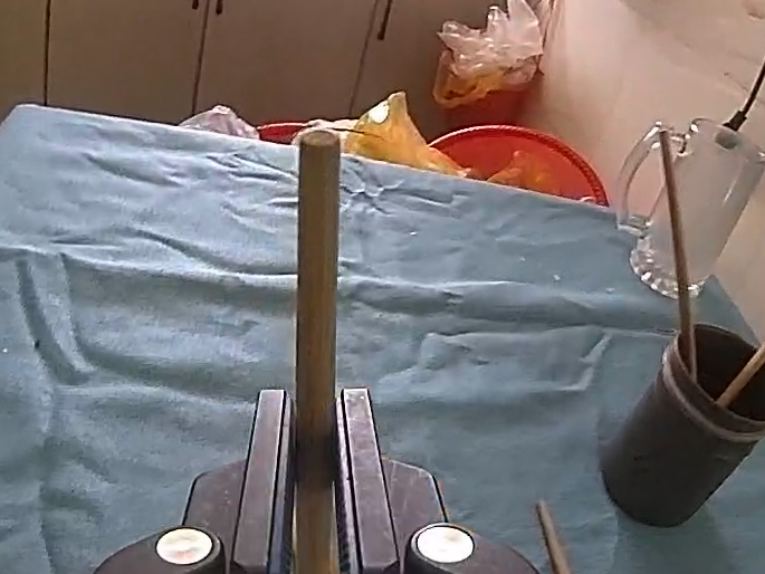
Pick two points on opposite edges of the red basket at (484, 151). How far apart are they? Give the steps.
True span: about 25.7 cm
Opposite edges: (439, 138), (597, 175)
Span in pixels = sqrt((597 - 439)^2 + (175 - 138)^2) = 162 px
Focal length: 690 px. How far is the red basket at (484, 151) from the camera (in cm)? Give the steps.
Depth = focal length * true span / span in pixels = 690 * 25.7 / 162 = 109.5 cm
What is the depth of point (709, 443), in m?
0.309
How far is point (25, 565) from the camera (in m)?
0.263
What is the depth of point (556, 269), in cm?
56.4
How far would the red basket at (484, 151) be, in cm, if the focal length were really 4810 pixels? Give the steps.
Depth = focal length * true span / span in pixels = 4810 * 25.7 / 162 = 763.1 cm
